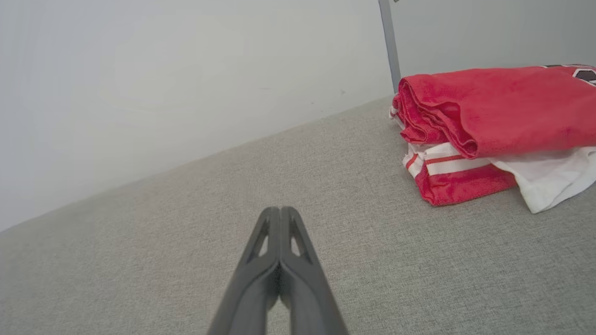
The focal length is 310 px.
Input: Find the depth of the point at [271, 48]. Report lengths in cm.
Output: 61 cm
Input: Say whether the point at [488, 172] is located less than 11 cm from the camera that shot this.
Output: No
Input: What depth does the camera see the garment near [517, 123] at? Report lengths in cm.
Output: 24 cm
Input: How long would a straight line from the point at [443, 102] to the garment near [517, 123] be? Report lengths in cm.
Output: 6 cm
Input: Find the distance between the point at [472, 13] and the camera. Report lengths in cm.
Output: 67 cm
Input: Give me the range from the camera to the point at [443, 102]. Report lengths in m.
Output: 0.28 m
